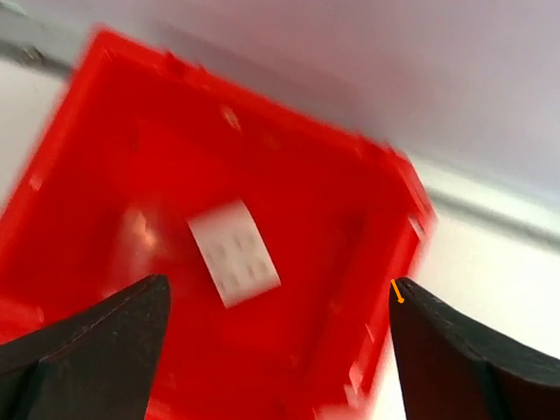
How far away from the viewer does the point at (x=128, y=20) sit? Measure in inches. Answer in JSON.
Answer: {"estimate_in": 9.6}
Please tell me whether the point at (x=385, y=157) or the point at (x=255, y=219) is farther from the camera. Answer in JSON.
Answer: {"estimate": "point at (x=255, y=219)"}
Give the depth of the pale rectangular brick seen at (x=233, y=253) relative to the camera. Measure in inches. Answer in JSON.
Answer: {"estimate_in": 9.2}
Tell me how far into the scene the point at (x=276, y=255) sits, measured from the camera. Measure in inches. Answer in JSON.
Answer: {"estimate_in": 10.0}
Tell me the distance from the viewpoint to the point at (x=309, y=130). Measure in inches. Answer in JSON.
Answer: {"estimate_in": 8.2}
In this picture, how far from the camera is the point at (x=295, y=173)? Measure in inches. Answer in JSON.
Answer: {"estimate_in": 9.7}
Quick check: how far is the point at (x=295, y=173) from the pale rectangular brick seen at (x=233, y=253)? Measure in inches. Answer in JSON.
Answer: {"estimate_in": 2.2}
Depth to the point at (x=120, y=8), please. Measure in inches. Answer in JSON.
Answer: {"estimate_in": 9.3}
